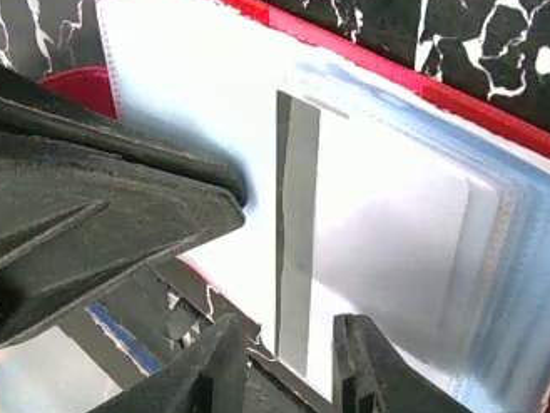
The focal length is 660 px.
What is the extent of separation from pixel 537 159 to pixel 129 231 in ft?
0.34

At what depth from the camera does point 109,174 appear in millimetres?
157

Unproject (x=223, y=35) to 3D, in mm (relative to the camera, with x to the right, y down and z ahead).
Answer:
(-12, -39, 154)

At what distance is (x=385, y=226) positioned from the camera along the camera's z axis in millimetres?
139

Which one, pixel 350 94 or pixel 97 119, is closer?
pixel 350 94

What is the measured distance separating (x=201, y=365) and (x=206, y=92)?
8.2cm

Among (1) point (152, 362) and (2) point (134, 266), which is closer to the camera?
(2) point (134, 266)

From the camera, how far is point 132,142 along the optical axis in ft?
0.56

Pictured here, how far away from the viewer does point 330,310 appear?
16.7 centimetres

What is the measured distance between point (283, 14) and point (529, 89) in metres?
0.06

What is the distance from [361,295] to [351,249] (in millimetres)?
13

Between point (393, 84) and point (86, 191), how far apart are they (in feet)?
0.25

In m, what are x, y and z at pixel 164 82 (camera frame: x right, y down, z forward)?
(-0.029, -0.032, 0.178)

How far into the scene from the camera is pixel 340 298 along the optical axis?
162mm

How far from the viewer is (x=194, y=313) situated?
10.34 inches

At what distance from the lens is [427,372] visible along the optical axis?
0.496 ft

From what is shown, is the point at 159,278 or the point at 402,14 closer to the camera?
the point at 402,14

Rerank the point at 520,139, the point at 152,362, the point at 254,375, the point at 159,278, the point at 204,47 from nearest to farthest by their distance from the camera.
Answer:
the point at 520,139 < the point at 204,47 < the point at 254,375 < the point at 159,278 < the point at 152,362

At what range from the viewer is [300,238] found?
0.538ft

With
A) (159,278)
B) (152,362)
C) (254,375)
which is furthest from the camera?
(152,362)

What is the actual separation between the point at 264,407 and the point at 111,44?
0.483 ft

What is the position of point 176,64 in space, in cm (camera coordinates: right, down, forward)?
(-2.5, -3.6, 17.0)

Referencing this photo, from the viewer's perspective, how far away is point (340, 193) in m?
0.15
